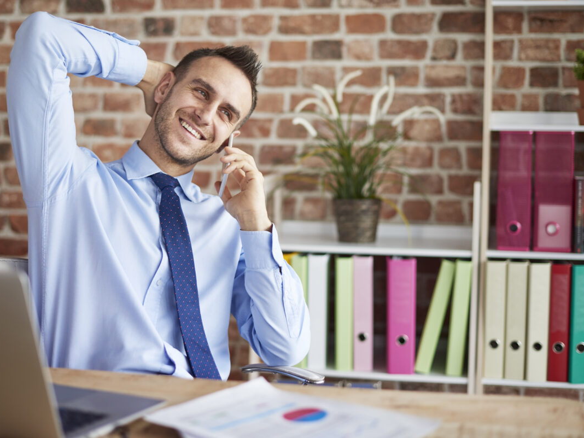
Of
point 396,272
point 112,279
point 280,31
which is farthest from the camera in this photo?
point 280,31

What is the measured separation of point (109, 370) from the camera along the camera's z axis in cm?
131

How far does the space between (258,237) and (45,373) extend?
80 centimetres

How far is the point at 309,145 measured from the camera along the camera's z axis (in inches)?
97.0

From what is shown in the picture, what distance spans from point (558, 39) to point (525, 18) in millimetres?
150

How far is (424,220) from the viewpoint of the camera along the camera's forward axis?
2.42 m

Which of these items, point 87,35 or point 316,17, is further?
point 316,17

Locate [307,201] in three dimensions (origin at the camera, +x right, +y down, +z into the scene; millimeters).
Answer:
(64, -75, 2496)

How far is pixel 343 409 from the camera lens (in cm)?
77

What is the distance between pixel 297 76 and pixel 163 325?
1.41 meters

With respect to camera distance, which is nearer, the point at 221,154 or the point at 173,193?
the point at 173,193

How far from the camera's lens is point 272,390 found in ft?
2.79

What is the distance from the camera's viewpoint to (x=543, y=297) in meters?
2.02

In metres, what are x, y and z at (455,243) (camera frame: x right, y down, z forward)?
(0.66, 0.10, 2.35)

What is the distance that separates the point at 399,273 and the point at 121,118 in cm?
141

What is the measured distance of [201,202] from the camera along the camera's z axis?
154 centimetres

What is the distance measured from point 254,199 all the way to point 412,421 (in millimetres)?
774

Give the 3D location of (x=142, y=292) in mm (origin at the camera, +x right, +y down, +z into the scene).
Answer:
(-357, 176, 1376)

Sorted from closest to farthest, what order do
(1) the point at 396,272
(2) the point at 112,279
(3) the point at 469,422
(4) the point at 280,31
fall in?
(3) the point at 469,422 → (2) the point at 112,279 → (1) the point at 396,272 → (4) the point at 280,31

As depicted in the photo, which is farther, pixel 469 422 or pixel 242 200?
pixel 242 200

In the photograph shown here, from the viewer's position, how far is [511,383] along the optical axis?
2044 mm

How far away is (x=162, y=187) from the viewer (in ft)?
4.79

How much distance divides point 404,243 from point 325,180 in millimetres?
438
